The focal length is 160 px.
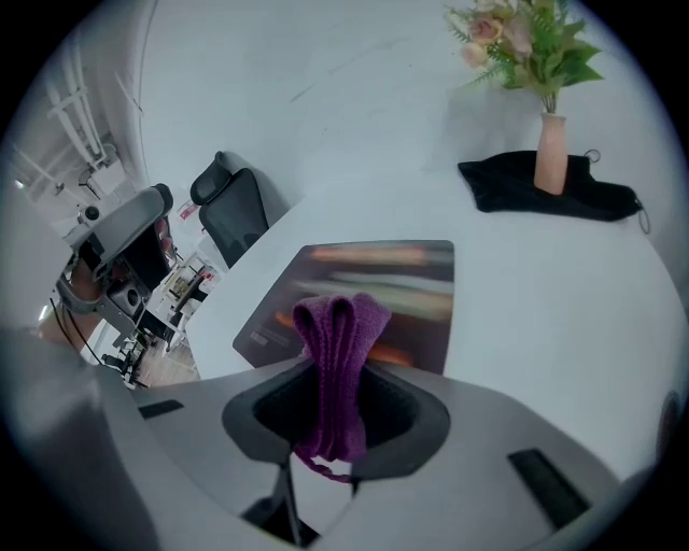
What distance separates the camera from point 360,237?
247mm

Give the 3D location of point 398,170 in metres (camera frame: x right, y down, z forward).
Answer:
(0.153, -0.292, 0.387)

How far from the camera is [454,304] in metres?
0.13

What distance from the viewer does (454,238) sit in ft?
0.57

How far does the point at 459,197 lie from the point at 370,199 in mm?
176

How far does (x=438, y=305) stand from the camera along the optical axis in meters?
0.13

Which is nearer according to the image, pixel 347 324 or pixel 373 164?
pixel 347 324

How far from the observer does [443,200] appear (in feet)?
0.76

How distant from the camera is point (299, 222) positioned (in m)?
0.41

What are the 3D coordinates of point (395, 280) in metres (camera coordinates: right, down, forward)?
(0.054, 0.004, 0.164)

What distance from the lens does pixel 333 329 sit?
0.09 m

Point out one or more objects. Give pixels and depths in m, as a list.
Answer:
- cloth (336, 345): 0.087 m

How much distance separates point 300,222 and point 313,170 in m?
0.24

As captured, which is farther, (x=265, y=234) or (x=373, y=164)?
(x=265, y=234)

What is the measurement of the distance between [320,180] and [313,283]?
47.0 cm

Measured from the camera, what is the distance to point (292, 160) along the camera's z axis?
1.625 ft

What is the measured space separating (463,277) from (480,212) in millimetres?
128
